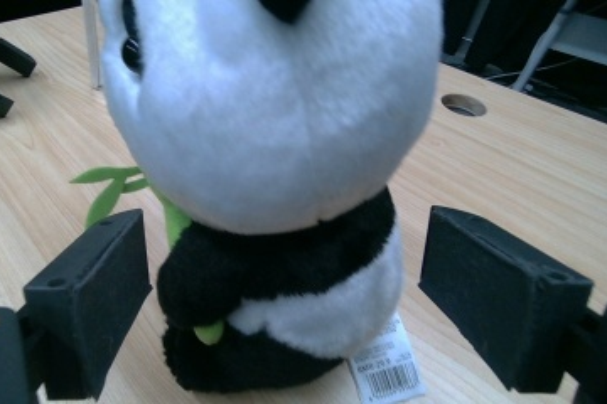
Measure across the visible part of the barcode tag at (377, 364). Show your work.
Physical size: about 3.5 cm
Opposite edges: (353, 373), (412, 353)
Size in the image = sqrt((412 - 353)^2 + (373 - 353)^2) = 62 px
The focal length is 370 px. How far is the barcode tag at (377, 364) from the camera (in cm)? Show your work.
Distance from the camera = focal length * physical size / size in the image = 370 * 3.5 / 62 = 20.9 cm
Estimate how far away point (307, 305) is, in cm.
13.6
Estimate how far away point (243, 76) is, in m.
0.09
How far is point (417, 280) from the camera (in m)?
0.25
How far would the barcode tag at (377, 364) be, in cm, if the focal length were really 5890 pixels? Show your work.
Distance from the camera = focal length * physical size / size in the image = 5890 * 3.5 / 62 = 332.5 cm
